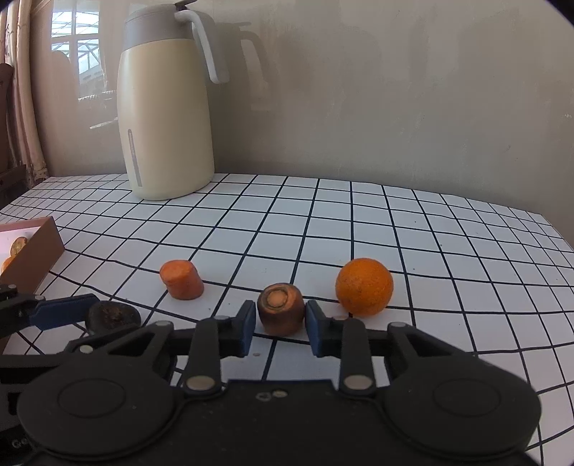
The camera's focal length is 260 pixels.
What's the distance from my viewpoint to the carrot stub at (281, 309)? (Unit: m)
0.138 meters
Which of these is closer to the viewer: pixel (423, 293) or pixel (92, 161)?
Pixel (423, 293)
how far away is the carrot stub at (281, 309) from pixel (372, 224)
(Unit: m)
0.180 meters
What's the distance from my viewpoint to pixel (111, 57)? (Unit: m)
0.353 meters
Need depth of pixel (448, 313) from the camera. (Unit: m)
0.170 meters
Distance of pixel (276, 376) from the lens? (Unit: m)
0.141 meters
